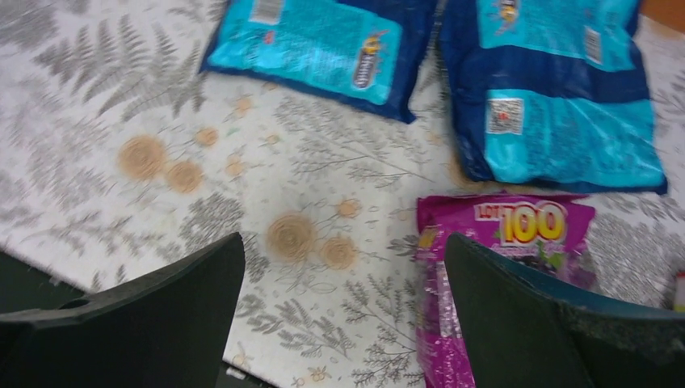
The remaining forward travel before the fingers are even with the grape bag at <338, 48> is 7.7 in.
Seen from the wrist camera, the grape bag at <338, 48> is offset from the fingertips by 0.2 in left.
